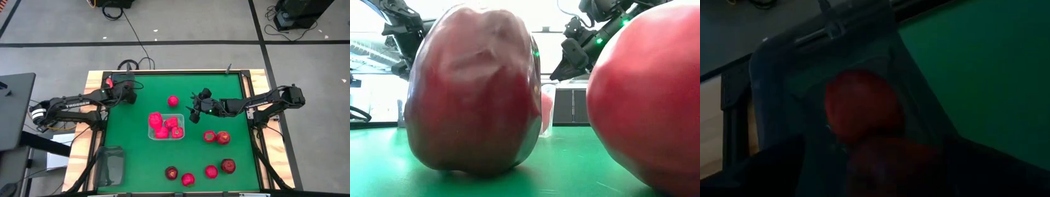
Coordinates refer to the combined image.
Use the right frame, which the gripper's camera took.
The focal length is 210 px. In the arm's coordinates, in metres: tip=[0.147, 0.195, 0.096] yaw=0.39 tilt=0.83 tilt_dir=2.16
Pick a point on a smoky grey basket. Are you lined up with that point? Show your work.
Smoky grey basket: pixel (825, 55)
Spot straight below the gripper: (891, 173)
Error right in the image ≈ -0.065 m
Error up in the image ≈ 0.132 m
Image right, in the arm's axes = (cos(yaw), sin(yaw)) = (cos(0.39), sin(0.39)) = (0.925, 0.380)
Image up, in the arm's axes = (-sin(yaw), cos(yaw)) = (-0.380, 0.925)
Move = error right * image right + error up * image up = -0.065 * (0.925, 0.380) + 0.132 * (-0.380, 0.925) = (-0.110, 0.097) m
New position = tip + move = (0.147, 0.195) + (-0.110, 0.097) = (0.037, 0.292) m
Distance to move = sqrt((-0.110)^2 + 0.097^2) = 0.147 m
Lined up (within 0.02 m)? 0.147 >= 0.02, so no
